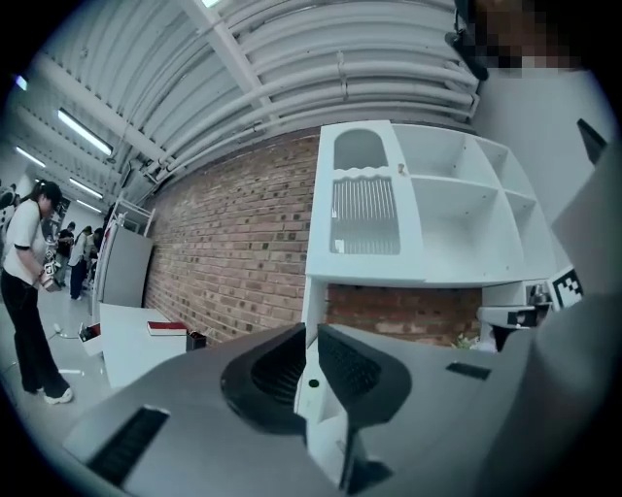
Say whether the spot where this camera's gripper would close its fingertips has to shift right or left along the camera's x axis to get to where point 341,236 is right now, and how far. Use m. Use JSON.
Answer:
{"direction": "right", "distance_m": 0.076}

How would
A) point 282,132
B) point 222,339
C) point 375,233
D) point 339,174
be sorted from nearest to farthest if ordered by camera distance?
1. point 375,233
2. point 339,174
3. point 222,339
4. point 282,132

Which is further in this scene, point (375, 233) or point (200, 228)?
point (200, 228)

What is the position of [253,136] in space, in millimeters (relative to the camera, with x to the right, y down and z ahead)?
(-610, -1190, 1268)

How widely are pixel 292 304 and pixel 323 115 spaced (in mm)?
1465

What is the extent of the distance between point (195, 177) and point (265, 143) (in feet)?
3.595

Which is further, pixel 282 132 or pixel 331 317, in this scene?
pixel 282 132

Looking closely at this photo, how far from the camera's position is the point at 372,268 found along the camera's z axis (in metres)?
0.344

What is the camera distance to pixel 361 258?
359 millimetres

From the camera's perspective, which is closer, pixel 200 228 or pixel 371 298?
pixel 371 298

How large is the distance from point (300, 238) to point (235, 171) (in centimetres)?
103.3

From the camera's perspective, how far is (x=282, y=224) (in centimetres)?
86.5

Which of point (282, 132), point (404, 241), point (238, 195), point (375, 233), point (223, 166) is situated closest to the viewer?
point (404, 241)

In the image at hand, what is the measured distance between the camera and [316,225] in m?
0.420

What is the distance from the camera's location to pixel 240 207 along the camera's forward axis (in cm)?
102.8

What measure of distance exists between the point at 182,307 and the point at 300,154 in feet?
5.177

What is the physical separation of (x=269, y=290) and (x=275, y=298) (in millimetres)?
56

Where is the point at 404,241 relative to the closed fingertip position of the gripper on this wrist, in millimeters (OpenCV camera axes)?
(229, -73, 225)

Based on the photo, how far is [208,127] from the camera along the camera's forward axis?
1049 mm

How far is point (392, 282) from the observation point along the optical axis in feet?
1.271

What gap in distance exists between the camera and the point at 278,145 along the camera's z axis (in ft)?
3.775

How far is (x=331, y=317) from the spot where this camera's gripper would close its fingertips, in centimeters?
60.1

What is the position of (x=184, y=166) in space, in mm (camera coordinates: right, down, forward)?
(-2183, -1425, 1861)

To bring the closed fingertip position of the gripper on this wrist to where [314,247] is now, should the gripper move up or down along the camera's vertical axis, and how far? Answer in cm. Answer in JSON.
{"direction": "up", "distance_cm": 5.9}

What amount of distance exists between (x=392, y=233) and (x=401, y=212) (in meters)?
0.068

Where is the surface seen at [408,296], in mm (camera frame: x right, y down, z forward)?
(435, 213, 569)

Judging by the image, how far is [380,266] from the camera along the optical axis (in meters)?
0.339
